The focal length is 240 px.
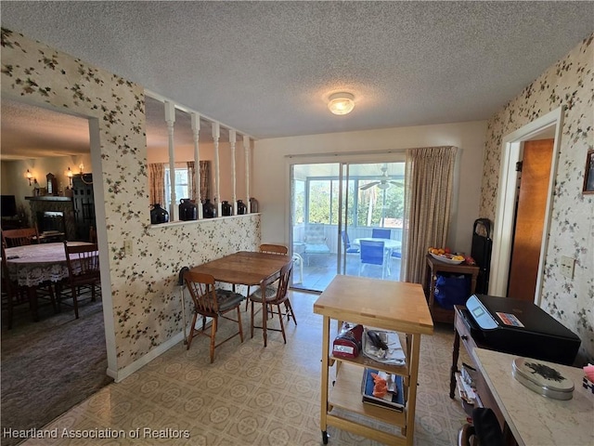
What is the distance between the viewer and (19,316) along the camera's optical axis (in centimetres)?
310

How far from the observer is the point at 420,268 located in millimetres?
3252

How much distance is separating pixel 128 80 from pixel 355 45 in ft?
5.90

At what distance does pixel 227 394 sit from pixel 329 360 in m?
0.96

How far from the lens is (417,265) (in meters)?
3.26

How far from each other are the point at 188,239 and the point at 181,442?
1703 mm

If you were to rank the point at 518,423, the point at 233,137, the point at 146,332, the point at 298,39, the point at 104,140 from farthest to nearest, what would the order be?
the point at 233,137 → the point at 146,332 → the point at 104,140 → the point at 298,39 → the point at 518,423

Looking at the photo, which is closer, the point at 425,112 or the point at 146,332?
the point at 146,332

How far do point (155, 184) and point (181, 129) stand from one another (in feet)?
6.51

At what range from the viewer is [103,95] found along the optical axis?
1.85 metres

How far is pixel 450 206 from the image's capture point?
122 inches

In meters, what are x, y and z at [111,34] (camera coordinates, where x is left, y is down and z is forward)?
(1.09, -1.11, 1.44)

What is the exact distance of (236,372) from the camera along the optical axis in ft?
7.06

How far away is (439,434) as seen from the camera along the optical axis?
1.58m

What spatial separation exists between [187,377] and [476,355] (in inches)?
83.7

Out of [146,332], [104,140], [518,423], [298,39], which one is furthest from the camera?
[146,332]

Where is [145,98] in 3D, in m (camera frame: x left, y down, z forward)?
(1.45, -1.19, 2.34)

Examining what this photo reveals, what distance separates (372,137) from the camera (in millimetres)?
3408

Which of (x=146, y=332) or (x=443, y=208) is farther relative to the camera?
(x=443, y=208)

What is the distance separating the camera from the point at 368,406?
1.51 metres

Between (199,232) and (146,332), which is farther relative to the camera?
(199,232)

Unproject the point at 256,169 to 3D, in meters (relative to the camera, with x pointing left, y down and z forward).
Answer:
(0.68, -0.89, 4.10)

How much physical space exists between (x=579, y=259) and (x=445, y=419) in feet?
4.34
